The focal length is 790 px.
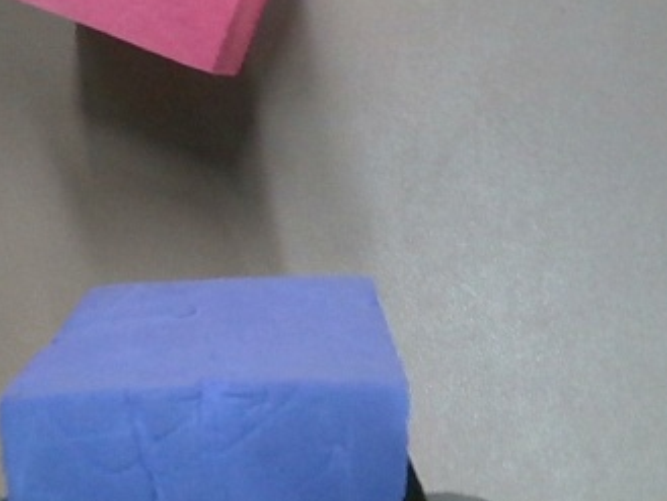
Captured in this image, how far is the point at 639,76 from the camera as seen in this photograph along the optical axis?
0.843 ft

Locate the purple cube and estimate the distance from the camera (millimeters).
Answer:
(207, 426), 119 millimeters

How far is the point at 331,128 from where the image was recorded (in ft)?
0.854

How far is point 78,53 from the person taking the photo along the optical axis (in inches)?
9.98

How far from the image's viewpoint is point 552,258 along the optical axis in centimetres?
27.0

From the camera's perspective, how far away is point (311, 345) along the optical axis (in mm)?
132

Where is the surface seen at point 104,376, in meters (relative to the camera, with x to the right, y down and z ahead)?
(-0.036, 0.019, 0.122)

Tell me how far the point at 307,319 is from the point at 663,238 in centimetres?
17.0

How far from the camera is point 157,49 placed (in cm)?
19.7

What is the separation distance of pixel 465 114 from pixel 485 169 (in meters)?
0.020

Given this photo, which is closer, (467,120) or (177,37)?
(177,37)

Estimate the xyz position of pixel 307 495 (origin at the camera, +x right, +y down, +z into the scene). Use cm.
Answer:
(-0.4, 3.6, 12.2)

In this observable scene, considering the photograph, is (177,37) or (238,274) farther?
(238,274)

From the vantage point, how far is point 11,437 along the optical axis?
118 mm

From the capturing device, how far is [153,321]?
0.482 feet

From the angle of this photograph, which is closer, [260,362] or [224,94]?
[260,362]

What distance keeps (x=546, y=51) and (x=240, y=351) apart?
0.560 feet

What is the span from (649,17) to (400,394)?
0.188 m
